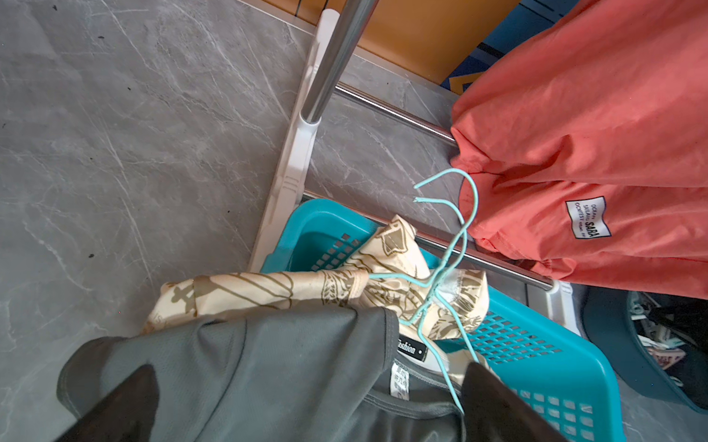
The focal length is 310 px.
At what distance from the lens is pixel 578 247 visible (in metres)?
0.417

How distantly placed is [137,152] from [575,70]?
0.455m

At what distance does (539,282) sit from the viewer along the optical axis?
1.474 feet

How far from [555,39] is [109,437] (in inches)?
17.59

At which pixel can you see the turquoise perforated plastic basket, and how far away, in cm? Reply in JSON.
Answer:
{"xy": [553, 363], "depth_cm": 36.1}

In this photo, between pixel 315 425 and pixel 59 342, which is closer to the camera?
pixel 315 425

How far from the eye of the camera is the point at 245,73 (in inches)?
15.27

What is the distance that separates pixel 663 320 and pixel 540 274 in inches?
8.45

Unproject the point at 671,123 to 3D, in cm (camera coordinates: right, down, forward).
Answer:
(28.0, -8.3, 31.6)

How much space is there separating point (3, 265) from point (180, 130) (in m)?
0.193

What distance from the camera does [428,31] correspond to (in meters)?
0.492

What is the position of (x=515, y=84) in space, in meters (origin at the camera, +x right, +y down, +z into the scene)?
(0.189, -0.154, 0.395)

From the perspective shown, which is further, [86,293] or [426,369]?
[426,369]

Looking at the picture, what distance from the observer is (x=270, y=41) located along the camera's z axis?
1.385 feet

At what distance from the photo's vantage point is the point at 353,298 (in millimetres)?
244

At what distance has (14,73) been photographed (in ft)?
0.880

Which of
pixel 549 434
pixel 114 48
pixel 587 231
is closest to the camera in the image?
pixel 549 434

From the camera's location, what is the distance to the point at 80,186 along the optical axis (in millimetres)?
270
